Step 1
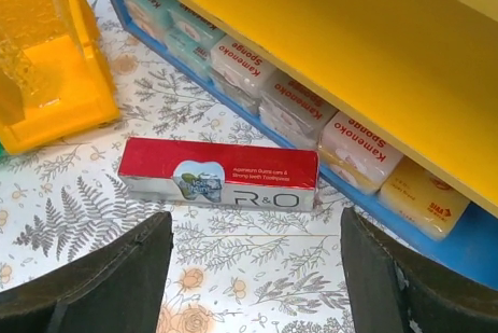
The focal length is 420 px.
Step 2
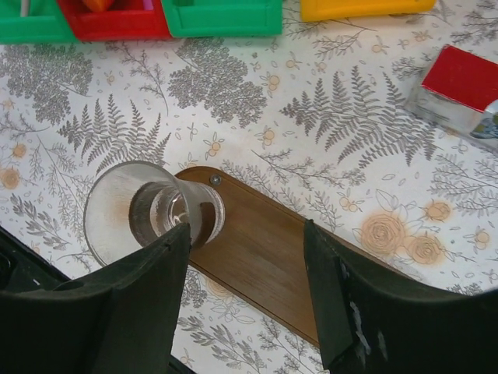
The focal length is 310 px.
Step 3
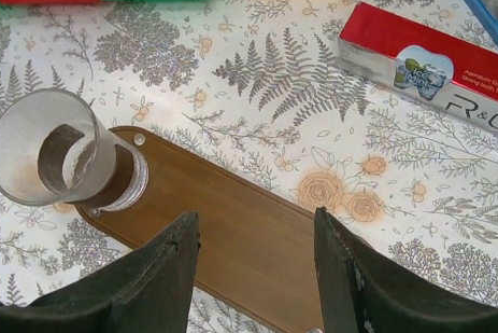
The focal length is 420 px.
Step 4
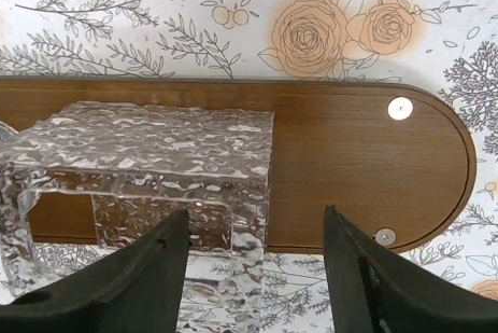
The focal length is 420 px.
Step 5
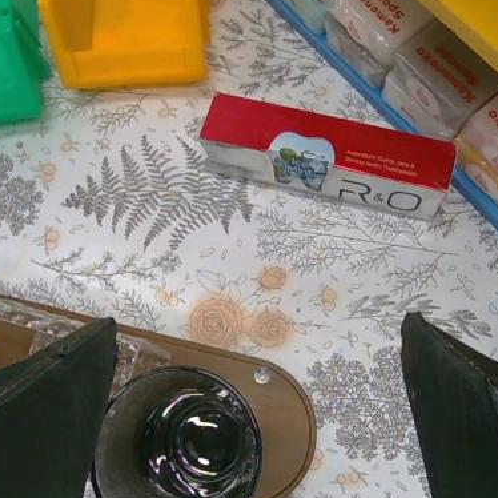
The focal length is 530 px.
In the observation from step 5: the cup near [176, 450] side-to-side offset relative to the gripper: left 5 cm
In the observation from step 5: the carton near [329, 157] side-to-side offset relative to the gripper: right 5 cm
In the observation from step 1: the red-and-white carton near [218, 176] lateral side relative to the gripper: left
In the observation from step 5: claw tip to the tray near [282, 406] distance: 22 cm
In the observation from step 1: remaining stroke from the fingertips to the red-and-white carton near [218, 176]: 16 cm
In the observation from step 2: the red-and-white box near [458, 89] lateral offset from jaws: right 17 cm
